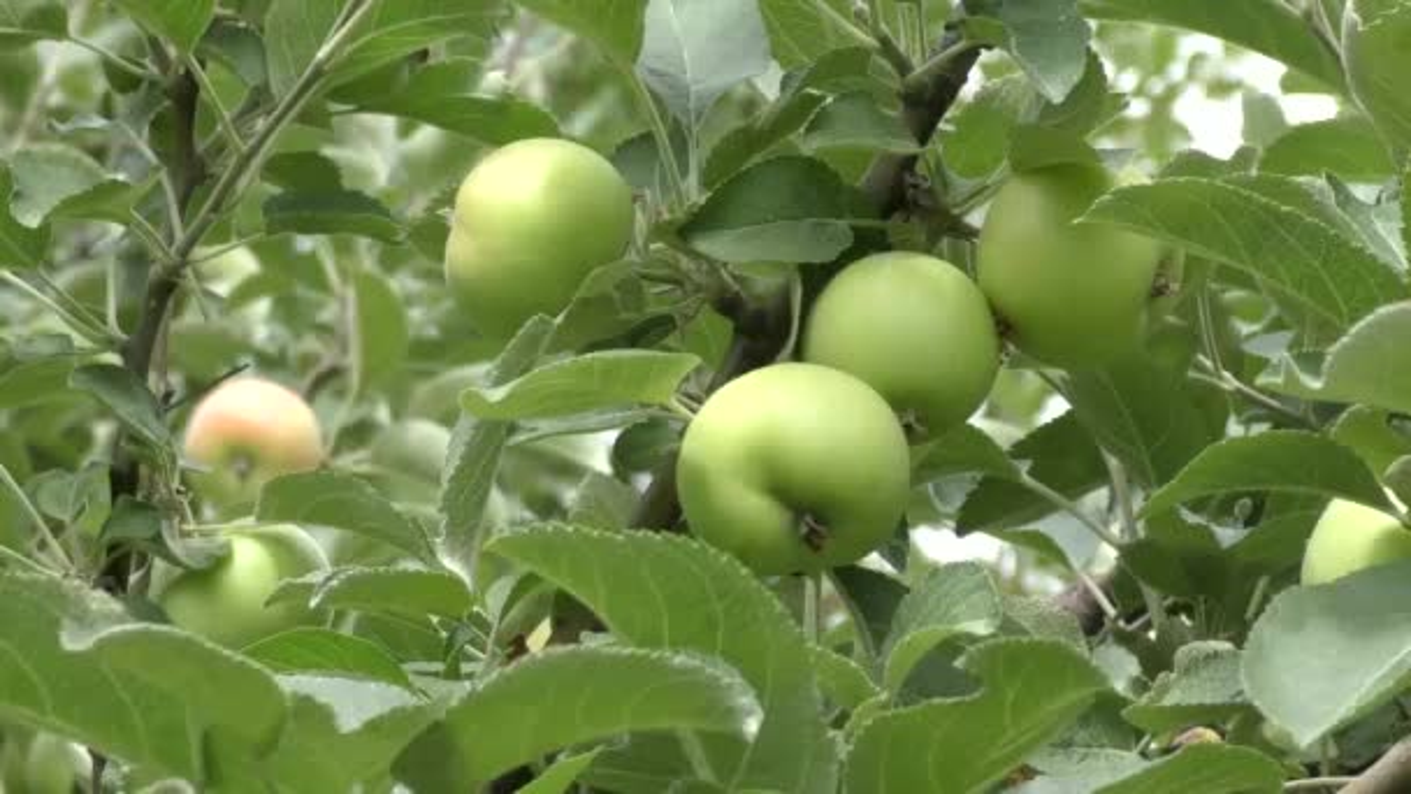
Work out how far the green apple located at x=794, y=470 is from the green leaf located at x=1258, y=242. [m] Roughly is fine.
0.15 meters

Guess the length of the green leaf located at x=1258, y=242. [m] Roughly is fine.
0.09 meters

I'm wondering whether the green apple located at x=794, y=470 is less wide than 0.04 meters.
no

